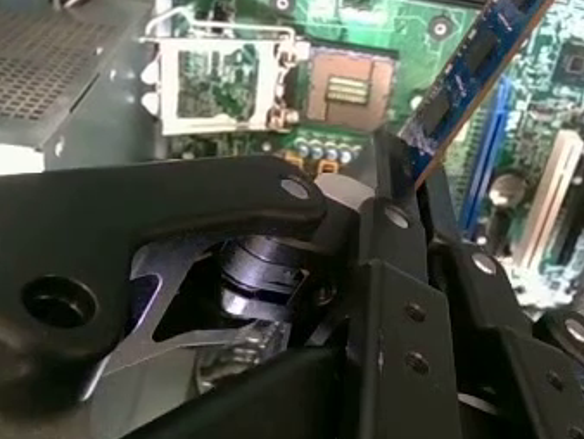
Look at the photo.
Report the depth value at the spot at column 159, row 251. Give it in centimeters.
approx. 9.2 cm
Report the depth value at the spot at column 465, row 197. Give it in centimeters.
approx. 36.6 cm
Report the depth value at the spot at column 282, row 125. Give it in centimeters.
approx. 34.5 cm
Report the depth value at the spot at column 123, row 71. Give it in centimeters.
approx. 28.3 cm
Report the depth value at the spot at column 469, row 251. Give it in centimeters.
approx. 12.7 cm
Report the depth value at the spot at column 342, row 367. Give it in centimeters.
approx. 8.6 cm
